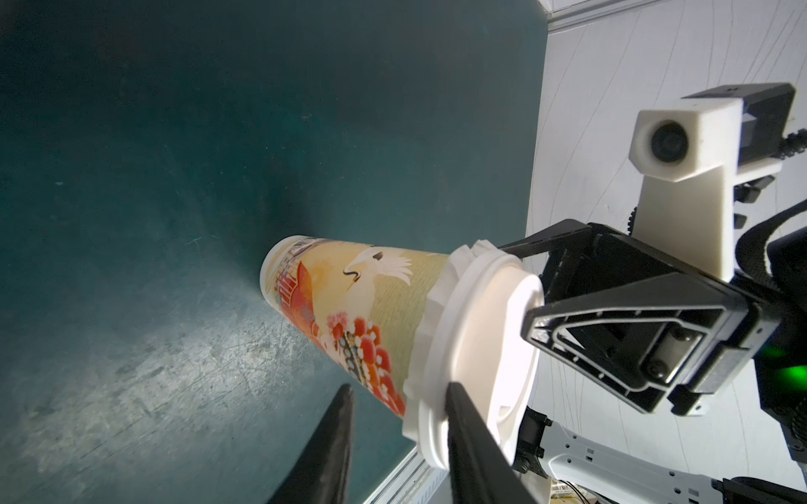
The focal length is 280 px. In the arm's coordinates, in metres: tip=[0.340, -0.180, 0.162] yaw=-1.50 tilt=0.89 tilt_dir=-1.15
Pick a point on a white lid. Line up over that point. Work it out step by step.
White lid: pixel (469, 349)
Spot straight below the gripper: (400, 404)
Error right in the picture ~ 0.020 m
Error up in the picture ~ 0.017 m
Picture right, in the arm's axes = (cos(yaw), sin(yaw)) = (cos(-1.50), sin(-1.50)) = (0.071, -0.997)
Picture up, in the arm's axes = (-sin(yaw), cos(yaw)) = (0.997, 0.071)
Move = error right * picture right + error up * picture up = 0.020 * (0.071, -0.997) + 0.017 * (0.997, 0.071) = (0.018, -0.019) m
Target = tip + move = (0.340, -0.180) + (0.018, -0.019) = (0.358, -0.199) m
Length of the move = sqrt(0.018**2 + (-0.019)**2) = 0.026 m
Lined up before the move (within 0.02 m)? 0.026 >= 0.02, so no
